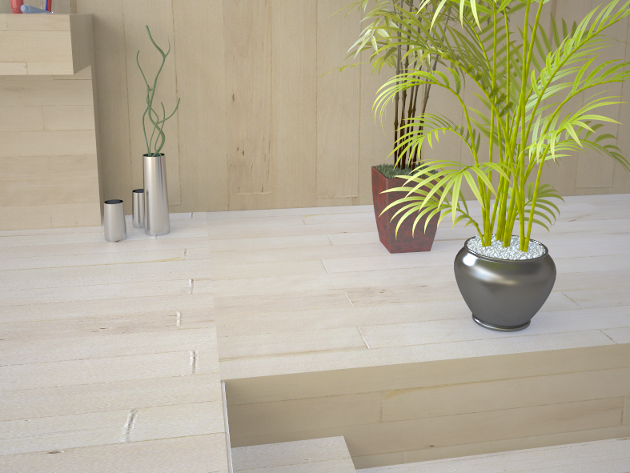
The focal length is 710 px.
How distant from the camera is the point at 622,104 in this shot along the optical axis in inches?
120

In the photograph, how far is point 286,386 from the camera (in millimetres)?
1636

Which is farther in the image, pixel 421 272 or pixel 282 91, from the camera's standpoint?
pixel 282 91

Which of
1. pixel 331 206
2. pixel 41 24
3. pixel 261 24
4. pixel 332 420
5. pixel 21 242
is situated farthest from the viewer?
pixel 331 206

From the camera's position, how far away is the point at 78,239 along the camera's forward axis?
2530 mm

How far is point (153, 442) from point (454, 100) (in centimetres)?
200

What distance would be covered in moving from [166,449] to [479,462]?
2.59 ft

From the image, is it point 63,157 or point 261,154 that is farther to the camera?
point 261,154

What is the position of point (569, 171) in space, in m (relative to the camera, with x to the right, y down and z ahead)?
(1.13, -0.29, 3.10)

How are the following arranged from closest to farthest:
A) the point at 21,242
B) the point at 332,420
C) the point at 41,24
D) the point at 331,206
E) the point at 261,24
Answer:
the point at 332,420 < the point at 41,24 < the point at 21,242 < the point at 261,24 < the point at 331,206

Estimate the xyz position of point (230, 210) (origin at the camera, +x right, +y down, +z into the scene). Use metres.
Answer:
(-0.34, -0.11, 2.89)

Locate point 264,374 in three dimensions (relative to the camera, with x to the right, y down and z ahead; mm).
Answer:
(-112, 306, 1626)

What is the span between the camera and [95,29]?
8.48 feet

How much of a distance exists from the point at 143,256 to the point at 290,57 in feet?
3.19

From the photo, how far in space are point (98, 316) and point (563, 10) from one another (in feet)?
7.20

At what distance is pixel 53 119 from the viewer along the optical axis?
2.53 m

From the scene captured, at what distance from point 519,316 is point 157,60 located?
1.66 m

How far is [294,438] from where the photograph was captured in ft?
5.51

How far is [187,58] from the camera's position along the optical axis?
267 cm

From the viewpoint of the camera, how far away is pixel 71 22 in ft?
6.91

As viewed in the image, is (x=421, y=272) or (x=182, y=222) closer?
(x=421, y=272)

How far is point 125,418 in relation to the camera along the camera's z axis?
1.46 metres

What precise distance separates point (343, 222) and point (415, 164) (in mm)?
494
